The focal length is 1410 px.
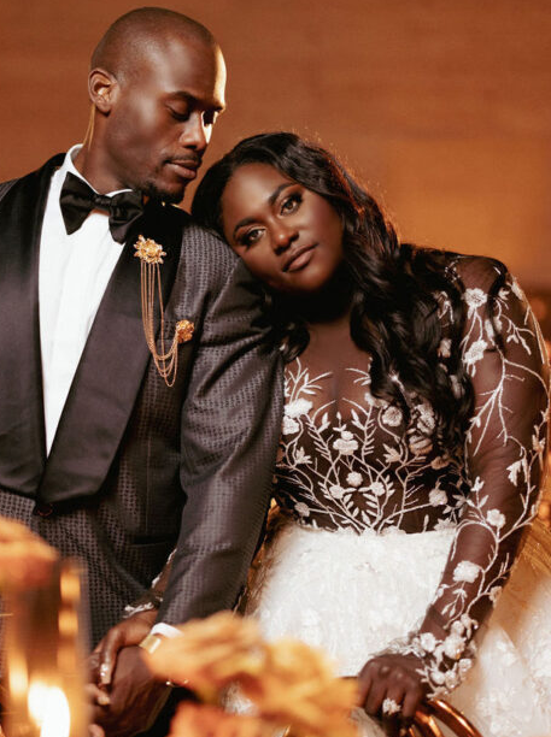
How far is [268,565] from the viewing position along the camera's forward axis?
2213mm

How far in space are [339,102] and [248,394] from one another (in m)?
3.92

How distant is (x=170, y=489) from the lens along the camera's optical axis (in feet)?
7.21

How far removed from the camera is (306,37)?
5853 mm

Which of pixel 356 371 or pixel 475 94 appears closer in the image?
pixel 356 371

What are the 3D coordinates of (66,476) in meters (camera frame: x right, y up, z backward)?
(-0.31, -0.16, -2.10)

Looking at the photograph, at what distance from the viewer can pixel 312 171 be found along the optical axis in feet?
6.87

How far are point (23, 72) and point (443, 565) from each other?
419 cm

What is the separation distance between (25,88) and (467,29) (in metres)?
1.82

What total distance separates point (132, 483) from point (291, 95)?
389 centimetres

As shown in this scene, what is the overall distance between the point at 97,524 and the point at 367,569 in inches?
16.5

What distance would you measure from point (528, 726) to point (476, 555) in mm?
277

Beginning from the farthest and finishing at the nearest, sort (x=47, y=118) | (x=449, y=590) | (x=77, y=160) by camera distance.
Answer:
(x=47, y=118), (x=77, y=160), (x=449, y=590)

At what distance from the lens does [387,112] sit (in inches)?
232

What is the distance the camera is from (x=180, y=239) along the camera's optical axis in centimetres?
219

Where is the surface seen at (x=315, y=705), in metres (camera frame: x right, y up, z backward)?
(0.03, -0.21, -0.88)

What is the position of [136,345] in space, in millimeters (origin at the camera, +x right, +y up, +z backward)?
(-211, 36, -2137)

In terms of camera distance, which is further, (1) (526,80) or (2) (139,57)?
(1) (526,80)

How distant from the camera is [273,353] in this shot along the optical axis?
2205 millimetres

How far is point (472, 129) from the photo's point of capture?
5920 mm

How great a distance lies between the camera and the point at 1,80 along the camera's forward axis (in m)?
5.82

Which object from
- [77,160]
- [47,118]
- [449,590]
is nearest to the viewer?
[449,590]
